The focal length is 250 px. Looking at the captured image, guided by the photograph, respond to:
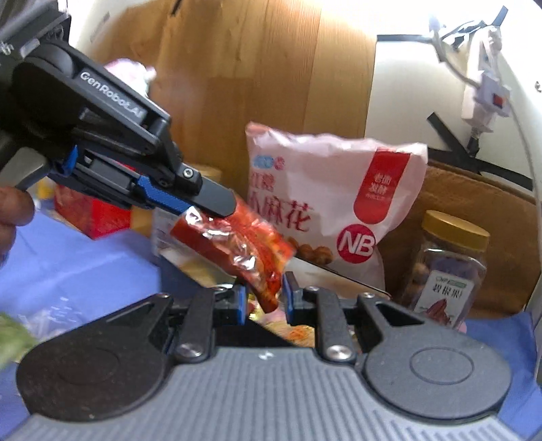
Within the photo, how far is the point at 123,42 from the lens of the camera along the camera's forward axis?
17.24 inches

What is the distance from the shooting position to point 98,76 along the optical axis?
0.245 ft

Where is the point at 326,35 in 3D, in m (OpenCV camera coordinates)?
(0.092, -0.269, 0.296)

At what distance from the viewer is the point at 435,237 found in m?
0.23

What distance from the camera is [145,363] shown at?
0.153ft

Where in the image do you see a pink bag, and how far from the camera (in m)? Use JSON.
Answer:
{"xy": [325, 207], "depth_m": 0.279}

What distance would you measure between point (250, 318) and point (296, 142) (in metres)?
0.22

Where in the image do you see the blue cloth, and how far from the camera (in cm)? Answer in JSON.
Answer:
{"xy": [85, 265], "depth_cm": 29.9}

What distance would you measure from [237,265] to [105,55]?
0.69 meters

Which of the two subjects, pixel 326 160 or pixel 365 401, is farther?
pixel 326 160

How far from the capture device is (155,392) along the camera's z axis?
0.04 metres

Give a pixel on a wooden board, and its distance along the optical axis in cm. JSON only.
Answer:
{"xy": [257, 78], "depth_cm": 34.9}

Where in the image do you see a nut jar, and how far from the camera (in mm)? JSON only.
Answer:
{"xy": [447, 268], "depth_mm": 210}

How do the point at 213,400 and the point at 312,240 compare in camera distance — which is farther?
the point at 312,240

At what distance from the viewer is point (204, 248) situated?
13.5 centimetres

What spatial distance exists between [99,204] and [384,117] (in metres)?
0.49

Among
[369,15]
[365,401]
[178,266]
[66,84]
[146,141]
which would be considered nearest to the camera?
[365,401]

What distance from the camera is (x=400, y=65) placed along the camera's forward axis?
277 millimetres

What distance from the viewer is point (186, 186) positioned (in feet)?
0.48

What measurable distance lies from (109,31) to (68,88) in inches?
27.52

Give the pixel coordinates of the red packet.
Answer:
(244, 248)

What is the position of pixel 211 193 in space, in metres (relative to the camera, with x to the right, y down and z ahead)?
(-0.034, -0.016, 0.162)
